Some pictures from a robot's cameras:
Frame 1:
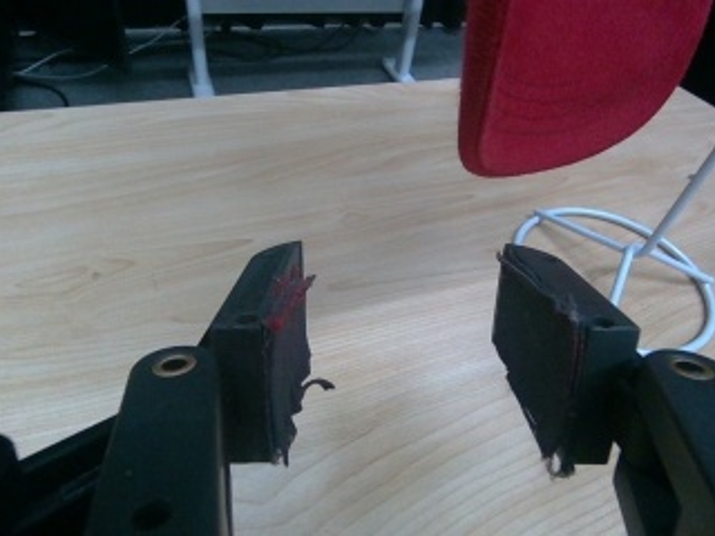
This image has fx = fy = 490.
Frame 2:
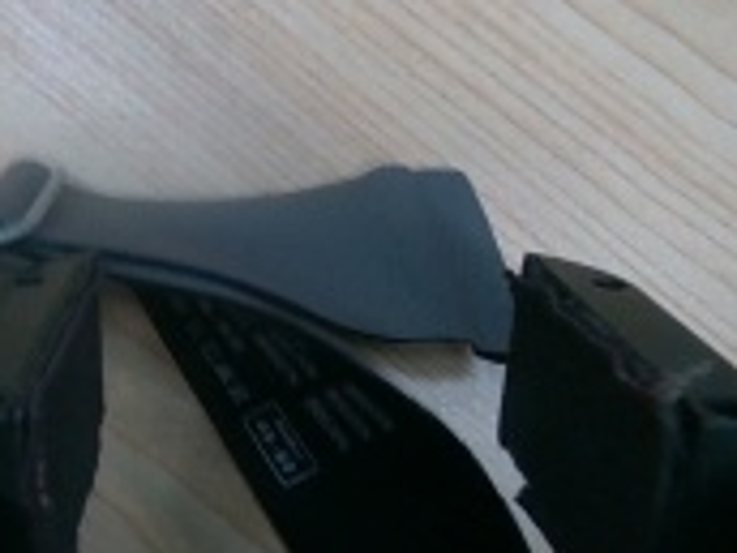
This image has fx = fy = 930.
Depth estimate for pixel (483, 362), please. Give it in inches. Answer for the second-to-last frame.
10.6 in
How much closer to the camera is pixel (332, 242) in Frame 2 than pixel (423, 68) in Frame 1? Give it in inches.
72.2 in
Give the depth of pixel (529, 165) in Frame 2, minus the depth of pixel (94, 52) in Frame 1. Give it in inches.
-50.3 in
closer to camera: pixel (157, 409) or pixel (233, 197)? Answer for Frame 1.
pixel (157, 409)
